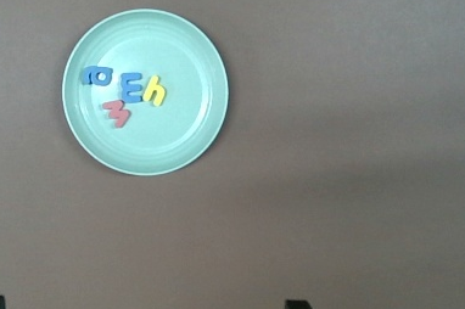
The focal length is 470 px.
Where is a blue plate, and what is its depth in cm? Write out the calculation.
Position in the image: (145, 63)
Endpoints: (62, 92), (227, 92)
Span in the image = 227 - 62 = 165 px
Physical span ≈ 19.9 cm
Depth = focal length * physical span / span in the image = 470 * 19.9 / 165 = 56.7 cm
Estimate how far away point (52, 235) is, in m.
0.614
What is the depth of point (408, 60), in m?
0.600
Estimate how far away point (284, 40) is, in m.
0.593
